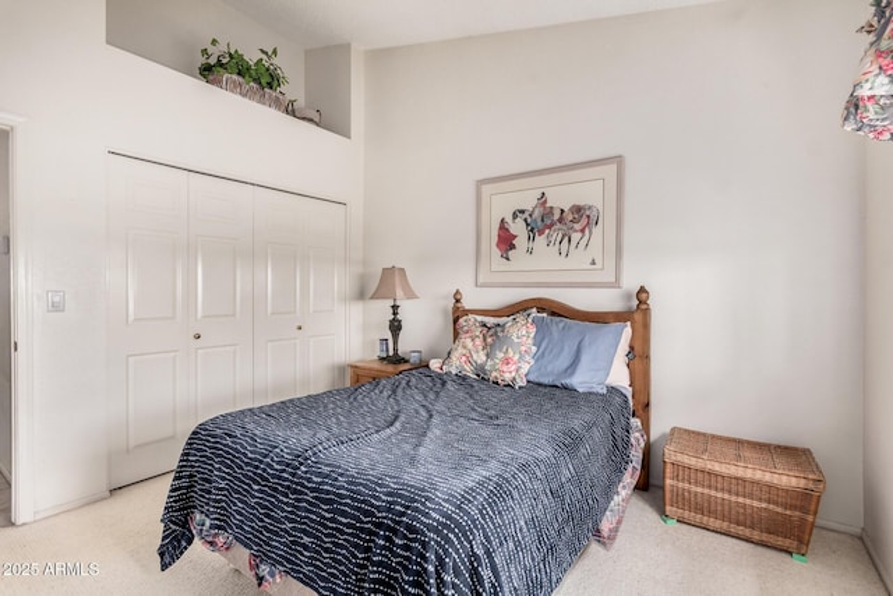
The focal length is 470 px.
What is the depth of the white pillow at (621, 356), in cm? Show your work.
Edges: (628, 321), (626, 391)
True span ≈ 39.3 cm
Span in pixels = √((628 - 626)² + (391 - 321)²) = 70 px
Distance from the camera = focal length × true span / span in pixels = 470 × 39.3 / 70 = 263.9 cm
